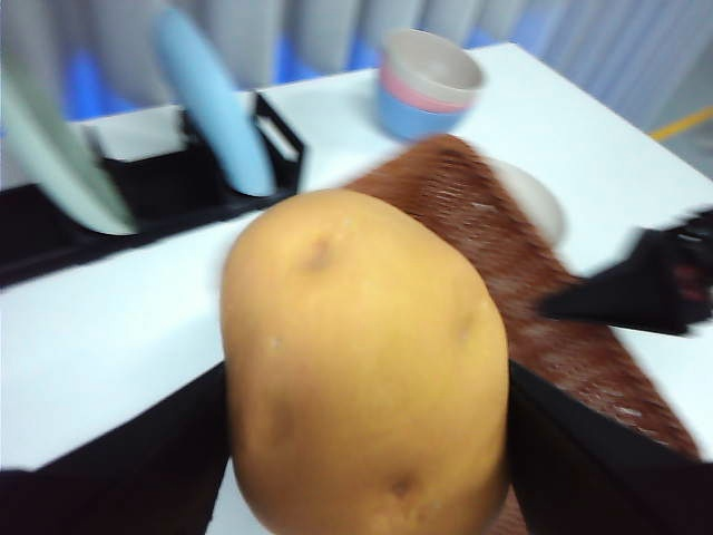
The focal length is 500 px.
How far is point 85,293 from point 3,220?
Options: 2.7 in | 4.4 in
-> 4.4 in
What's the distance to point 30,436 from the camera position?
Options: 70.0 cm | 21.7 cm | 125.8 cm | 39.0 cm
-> 39.0 cm
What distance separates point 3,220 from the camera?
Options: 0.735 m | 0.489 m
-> 0.489 m
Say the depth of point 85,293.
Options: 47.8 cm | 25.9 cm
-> 47.8 cm
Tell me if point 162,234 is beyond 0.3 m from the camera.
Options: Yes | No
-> Yes
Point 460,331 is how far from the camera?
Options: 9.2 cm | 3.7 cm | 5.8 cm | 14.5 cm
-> 9.2 cm
